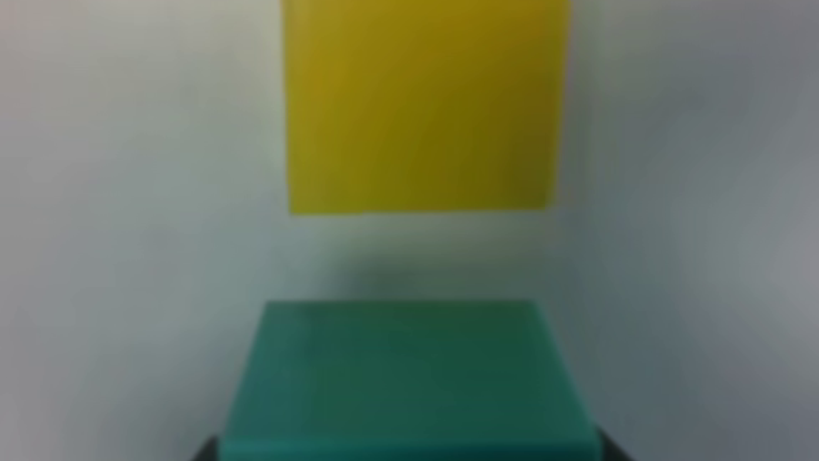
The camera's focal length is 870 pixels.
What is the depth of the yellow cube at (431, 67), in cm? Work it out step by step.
Physical size ≈ 4.0 cm
Edge pixels: (284, 70), (565, 66)
Apparent size = √((565 − 284)² + (70 − 66)²) = 281 px
Distance = focal length × physical size ÷ apparent size = 870 × 4.0 ÷ 281 = 12.4 cm
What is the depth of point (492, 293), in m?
0.17
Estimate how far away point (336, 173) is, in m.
0.13
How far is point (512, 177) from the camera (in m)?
0.13
